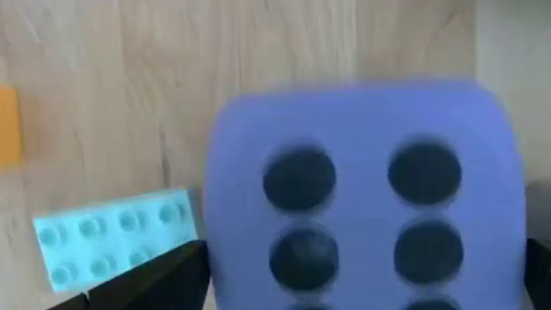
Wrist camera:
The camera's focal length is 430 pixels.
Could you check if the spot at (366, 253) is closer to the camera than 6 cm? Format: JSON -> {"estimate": false}
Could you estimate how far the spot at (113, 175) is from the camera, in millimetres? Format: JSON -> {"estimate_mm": 184}
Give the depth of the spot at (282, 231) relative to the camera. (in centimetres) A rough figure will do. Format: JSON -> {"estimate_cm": 10}
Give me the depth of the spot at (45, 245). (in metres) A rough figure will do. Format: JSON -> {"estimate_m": 0.18}
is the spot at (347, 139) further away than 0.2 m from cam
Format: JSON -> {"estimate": false}
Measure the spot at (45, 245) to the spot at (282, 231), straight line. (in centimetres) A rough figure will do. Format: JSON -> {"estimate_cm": 12}
